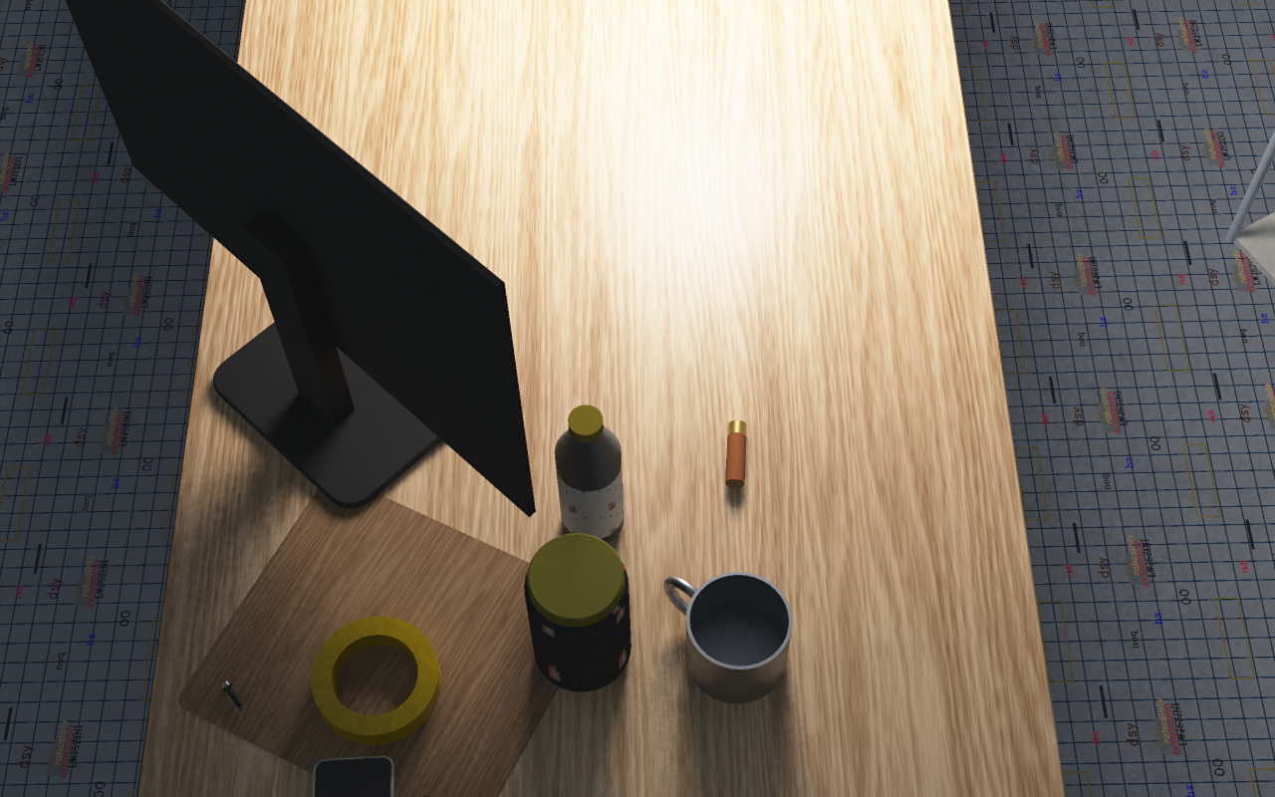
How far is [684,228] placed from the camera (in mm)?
1816

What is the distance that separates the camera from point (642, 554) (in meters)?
1.62

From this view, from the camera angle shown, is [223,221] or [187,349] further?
[187,349]

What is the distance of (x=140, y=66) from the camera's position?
1.48 m

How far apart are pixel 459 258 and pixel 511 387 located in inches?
5.36

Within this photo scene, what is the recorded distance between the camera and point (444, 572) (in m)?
1.61

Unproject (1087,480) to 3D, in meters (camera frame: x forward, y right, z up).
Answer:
(2.550, 0.656, -0.120)

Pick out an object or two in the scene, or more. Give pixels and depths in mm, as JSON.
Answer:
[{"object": "monitor", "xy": [318, 270], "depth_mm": 1492}, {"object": "battery", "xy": [736, 454], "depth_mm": 1655}]

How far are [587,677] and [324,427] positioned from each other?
14.75 inches

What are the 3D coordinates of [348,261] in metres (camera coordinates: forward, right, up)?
(1.416, -0.235, 0.111)

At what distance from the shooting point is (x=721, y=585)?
153.6 centimetres

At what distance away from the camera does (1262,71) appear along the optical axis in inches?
116.22

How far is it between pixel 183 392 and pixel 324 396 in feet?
3.55

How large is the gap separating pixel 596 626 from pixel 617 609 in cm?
2.3

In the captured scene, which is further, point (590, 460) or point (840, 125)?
point (840, 125)

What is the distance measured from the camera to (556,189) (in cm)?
184.5

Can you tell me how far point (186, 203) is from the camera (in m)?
1.66

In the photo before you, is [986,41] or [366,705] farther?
[986,41]
